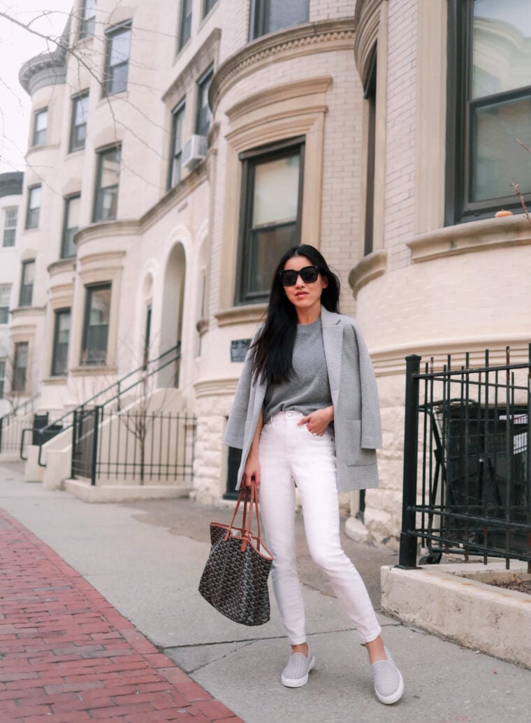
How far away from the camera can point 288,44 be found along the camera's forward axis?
1026 cm

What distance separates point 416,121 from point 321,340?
4.20 meters

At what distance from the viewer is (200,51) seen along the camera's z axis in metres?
14.3

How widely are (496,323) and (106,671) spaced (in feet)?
13.6

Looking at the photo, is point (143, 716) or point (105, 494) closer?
point (143, 716)

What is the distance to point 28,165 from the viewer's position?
6.00 metres

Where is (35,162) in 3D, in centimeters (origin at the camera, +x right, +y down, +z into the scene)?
(-767, -663, 2489)

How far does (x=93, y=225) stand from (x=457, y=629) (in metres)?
16.1

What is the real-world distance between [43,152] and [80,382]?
1053 cm

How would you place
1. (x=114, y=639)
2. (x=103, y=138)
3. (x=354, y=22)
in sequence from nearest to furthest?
(x=114, y=639), (x=354, y=22), (x=103, y=138)

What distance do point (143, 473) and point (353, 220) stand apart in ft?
17.6

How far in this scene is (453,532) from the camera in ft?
18.4

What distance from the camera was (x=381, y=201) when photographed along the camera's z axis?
7.40 meters

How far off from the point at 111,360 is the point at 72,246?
5.40 metres

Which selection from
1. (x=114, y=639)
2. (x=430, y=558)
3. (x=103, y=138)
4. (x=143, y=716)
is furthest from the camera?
(x=103, y=138)

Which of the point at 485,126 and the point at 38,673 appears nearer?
the point at 38,673

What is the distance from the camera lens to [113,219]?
60.7 ft

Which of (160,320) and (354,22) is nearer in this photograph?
(354,22)

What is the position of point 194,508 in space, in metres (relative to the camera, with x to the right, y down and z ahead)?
(-1.00, 2.08, 10.58)

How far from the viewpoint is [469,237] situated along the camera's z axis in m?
6.40

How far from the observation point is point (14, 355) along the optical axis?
27422 mm

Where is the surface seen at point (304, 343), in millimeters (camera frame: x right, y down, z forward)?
(191, -88, 3613)

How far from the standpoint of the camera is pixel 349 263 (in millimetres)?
9586
